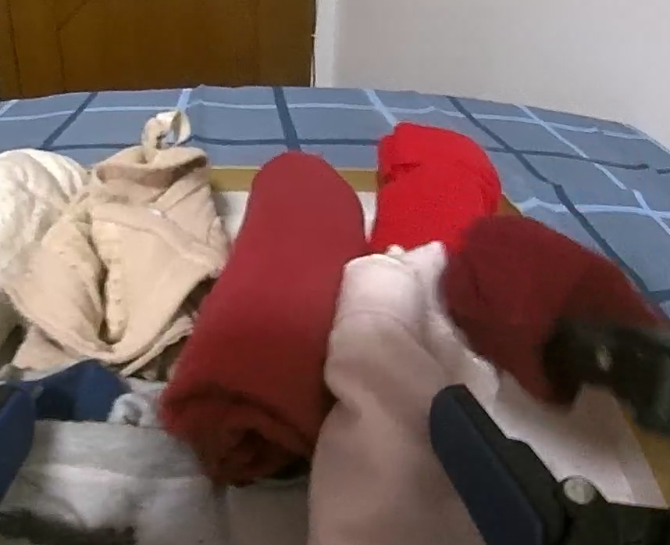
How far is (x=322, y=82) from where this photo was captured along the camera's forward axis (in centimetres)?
140.5

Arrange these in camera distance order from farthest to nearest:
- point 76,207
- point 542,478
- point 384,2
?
point 384,2, point 76,207, point 542,478

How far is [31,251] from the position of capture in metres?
0.148

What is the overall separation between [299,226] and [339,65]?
133.4 centimetres

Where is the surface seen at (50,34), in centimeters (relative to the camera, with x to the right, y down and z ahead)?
(-66.9, -58.9, 91.0)

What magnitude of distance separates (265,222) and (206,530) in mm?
104

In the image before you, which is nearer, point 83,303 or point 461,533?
point 461,533

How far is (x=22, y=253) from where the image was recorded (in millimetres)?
145

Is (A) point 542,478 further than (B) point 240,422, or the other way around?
(B) point 240,422

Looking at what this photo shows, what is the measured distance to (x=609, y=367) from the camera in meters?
0.104

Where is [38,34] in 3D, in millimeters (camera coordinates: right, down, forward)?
(-693, -588, 891)

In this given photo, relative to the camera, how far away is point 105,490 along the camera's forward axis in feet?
0.309

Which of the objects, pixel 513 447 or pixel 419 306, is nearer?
pixel 513 447

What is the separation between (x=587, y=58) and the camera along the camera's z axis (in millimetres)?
665

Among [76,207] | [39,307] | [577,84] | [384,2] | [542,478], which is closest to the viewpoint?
[542,478]

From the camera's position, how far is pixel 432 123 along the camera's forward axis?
453mm

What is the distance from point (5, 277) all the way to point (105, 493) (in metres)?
0.090

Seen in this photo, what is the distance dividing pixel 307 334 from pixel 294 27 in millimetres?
1336

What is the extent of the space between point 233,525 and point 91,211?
12.1 centimetres

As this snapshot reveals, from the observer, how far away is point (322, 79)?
1.401 metres

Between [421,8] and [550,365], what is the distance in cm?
108.2

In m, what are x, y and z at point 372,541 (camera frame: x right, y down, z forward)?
(0.012, 0.062, 0.099)

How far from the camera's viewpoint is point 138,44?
1.050 m
